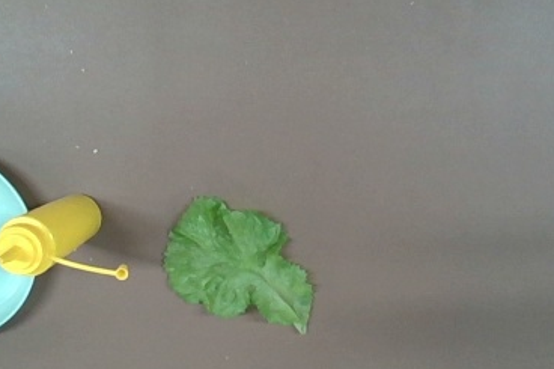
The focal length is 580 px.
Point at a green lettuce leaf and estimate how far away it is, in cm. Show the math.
Location: (225, 262)
Edges: (168, 246), (306, 276)
Size in pixels = sqrt((306 - 168)^2 + (276 - 246)^2) = 141 px
Real size: about 14.0 cm
Distance = focal length * real size / size in pixels = 580 * 14.0 / 141 = 57.6 cm
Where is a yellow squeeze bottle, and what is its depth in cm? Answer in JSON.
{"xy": [33, 243], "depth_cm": 43.5}
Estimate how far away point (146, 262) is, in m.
0.591
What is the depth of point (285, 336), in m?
0.601
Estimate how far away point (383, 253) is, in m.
0.578
